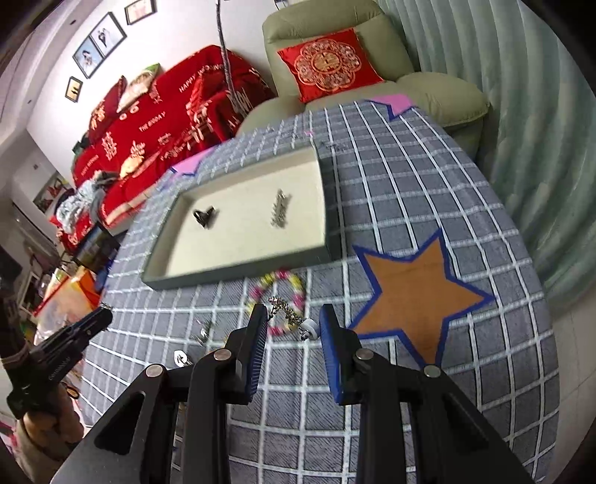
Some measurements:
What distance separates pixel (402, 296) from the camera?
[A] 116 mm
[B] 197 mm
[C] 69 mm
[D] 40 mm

B

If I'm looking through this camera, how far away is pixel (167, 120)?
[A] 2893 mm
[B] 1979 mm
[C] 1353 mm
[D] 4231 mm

C

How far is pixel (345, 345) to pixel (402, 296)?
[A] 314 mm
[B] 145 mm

B

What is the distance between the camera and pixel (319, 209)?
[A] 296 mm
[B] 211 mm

A

